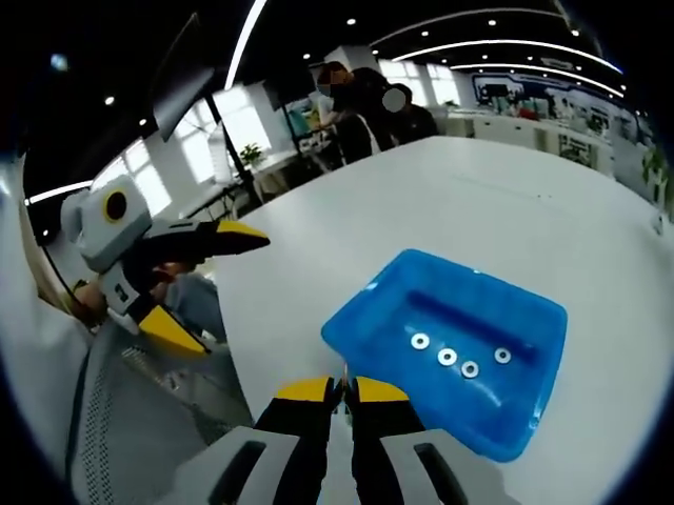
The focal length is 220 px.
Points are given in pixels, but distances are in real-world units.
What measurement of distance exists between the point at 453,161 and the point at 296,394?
28.11 inches

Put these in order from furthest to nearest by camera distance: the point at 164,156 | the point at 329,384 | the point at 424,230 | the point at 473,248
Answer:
the point at 164,156 > the point at 424,230 > the point at 473,248 > the point at 329,384

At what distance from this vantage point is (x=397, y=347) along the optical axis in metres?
0.192

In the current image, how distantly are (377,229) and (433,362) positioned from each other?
24.7cm

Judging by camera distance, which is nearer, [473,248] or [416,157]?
[473,248]

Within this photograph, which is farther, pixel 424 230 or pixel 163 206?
pixel 163 206

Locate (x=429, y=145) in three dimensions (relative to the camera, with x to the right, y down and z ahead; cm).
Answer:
(38.2, -53.0, 79.3)

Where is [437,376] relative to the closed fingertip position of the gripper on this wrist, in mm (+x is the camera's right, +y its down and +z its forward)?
(78, 27, 33)

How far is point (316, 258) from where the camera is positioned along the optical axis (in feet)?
1.159

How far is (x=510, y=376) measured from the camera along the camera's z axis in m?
0.130

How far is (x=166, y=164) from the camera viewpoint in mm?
2716

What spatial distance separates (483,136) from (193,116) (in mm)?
4410

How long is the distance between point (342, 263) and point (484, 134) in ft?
8.522

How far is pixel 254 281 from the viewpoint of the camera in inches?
14.01

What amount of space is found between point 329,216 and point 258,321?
27.7 centimetres

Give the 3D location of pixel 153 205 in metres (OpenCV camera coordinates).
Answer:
(-3.387, -1.160, 2.870)

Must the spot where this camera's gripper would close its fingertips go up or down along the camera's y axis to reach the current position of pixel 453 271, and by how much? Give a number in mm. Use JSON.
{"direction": "up", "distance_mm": 60}

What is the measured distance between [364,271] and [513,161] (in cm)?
64.0

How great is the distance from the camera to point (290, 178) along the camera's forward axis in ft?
8.681

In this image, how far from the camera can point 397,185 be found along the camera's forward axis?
50.2 centimetres

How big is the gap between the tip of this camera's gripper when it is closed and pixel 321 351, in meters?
0.097

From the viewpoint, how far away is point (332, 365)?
7.93 inches

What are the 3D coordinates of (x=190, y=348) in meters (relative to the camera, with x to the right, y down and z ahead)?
(-0.085, 0.045, 0.101)

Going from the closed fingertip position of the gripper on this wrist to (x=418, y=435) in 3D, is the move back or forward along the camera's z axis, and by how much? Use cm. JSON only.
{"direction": "back", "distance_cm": 7.4}

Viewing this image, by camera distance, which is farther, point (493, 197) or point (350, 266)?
point (493, 197)

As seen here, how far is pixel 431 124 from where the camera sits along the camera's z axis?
1423mm

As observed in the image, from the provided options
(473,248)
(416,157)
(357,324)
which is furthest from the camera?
(416,157)
